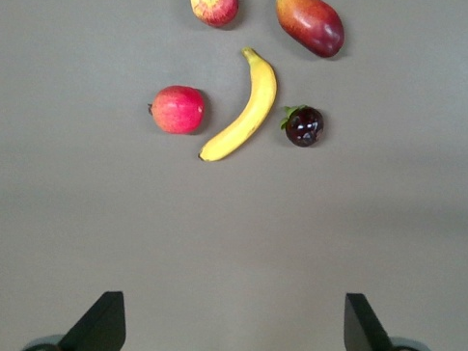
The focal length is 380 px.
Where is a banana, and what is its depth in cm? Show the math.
Position in the image: (243, 113)
Endpoints: (224, 157), (265, 59)
Size in pixels = √((265 - 224)² + (157 - 59)²) = 106 px
Real size ≈ 16.5 cm
Depth = focal length · real size / size in pixels = 380 · 16.5 / 106 = 59.2 cm
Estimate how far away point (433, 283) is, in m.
0.621
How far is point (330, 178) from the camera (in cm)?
61.2
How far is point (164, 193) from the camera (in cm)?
65.3
